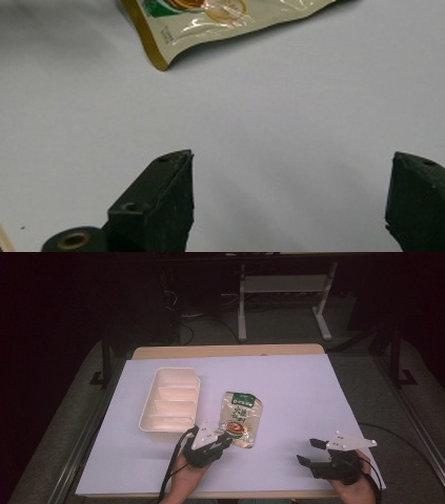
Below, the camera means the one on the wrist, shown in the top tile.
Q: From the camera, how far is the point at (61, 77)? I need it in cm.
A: 23.6 cm
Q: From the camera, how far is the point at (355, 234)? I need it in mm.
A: 136 mm
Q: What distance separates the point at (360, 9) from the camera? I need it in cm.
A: 24.0 cm
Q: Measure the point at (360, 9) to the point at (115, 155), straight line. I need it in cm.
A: 19.5 cm
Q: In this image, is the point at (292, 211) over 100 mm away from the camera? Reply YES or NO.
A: YES
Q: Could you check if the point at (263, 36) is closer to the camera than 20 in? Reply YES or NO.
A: YES
